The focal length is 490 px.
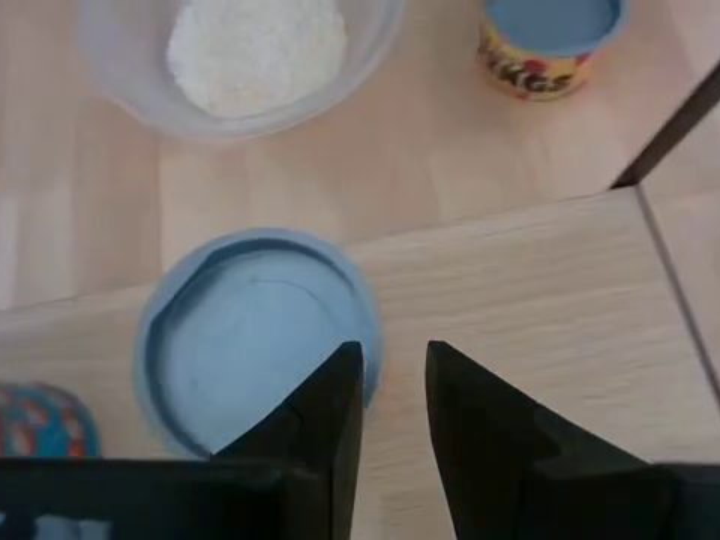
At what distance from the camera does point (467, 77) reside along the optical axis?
260mm

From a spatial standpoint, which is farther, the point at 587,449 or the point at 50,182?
the point at 50,182

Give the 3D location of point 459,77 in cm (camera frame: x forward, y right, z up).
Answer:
(26.1, 5.3, 10.3)

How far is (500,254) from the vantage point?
0.183 m

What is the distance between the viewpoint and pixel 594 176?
0.237m

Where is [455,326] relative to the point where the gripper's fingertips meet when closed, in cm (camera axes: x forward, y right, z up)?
(6.8, 2.7, 0.0)

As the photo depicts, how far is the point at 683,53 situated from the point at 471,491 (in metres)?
0.273

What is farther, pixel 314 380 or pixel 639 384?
pixel 639 384

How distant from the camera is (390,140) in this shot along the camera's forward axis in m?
0.253

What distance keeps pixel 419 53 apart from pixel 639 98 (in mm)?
115

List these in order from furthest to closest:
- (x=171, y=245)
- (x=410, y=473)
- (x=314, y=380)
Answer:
(x=171, y=245) > (x=410, y=473) > (x=314, y=380)

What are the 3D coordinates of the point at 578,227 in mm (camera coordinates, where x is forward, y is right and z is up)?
(184, 82, 16)

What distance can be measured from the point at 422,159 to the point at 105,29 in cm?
17.0

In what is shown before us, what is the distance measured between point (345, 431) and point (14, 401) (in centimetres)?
13.3

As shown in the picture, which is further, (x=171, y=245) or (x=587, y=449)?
(x=171, y=245)

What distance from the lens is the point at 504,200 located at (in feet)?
0.778

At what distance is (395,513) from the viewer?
0.161m

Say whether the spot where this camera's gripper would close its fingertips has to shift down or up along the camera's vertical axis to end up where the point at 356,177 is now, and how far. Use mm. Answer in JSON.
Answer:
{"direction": "up", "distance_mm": 67}

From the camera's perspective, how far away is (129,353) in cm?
18.4

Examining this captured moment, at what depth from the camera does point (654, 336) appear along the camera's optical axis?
0.170m

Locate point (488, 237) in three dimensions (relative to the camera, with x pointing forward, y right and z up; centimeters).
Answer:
(18.6, 4.8, 1.2)

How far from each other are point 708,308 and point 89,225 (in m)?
0.301

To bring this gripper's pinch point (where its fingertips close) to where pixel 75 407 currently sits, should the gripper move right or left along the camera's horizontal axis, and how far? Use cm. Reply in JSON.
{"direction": "left", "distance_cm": 11.1}

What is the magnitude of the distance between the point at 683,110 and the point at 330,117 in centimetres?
16.3

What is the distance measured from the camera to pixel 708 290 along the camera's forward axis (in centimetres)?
21.7

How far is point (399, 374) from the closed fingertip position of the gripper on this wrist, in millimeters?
67

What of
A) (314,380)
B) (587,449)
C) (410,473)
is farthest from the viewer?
(410,473)
